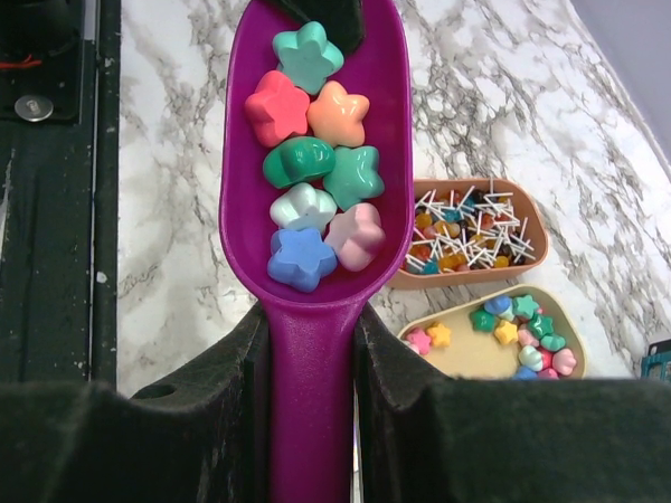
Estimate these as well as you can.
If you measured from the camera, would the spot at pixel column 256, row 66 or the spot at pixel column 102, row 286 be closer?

In this photo, of the spot at pixel column 256, row 66 and the spot at pixel column 102, row 286, the one closer to the camera is the spot at pixel column 256, row 66.

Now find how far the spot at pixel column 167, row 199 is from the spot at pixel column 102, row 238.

In the real scene, the spot at pixel column 102, row 238 and the spot at pixel column 167, row 199 are separated by 2.5 inches, point to point.

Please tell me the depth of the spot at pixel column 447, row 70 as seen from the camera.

The spot at pixel column 447, row 70 is at a depth of 22.8 inches.

